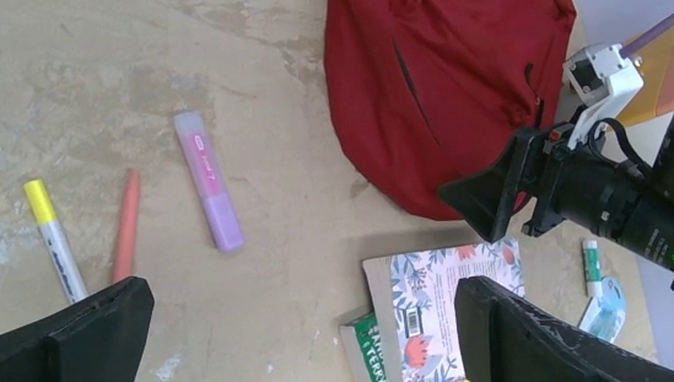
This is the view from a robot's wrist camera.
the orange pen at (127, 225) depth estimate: 39.3cm
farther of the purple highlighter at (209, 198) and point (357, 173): Point (357, 173)
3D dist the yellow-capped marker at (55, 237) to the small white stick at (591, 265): 69.1cm
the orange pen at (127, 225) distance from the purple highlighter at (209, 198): 6.6cm
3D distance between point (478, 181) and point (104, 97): 31.0cm
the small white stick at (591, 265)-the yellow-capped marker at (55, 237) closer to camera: The yellow-capped marker
